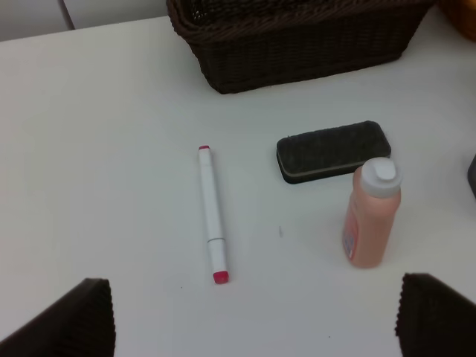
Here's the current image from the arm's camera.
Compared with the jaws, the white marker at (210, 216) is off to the left.
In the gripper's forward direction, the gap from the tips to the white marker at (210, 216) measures 26.8 cm.
